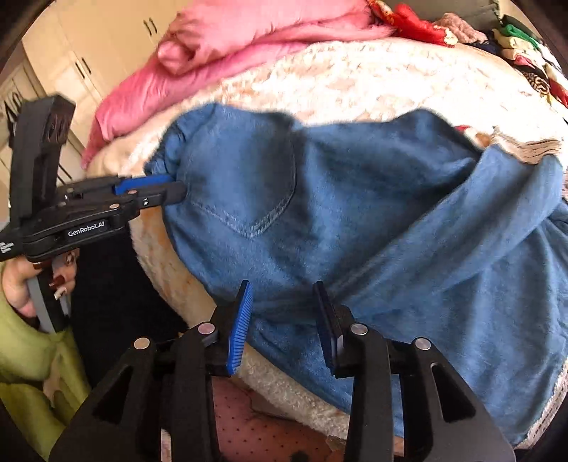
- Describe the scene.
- Blue denim clothing is spread over a bed-like surface with a pale patterned cover, with a bunched pink quilted item and other clothes further back. Black gripper fingers reach in from the bottom edge. At the left, a hand holds another black gripper against the denim.
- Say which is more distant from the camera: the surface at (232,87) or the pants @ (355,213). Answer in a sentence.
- Comparing the surface at (232,87) with the pants @ (355,213), the object at greater depth is the surface at (232,87).
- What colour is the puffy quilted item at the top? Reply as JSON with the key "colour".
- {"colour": "pink"}
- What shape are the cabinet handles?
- Thin, straight bars
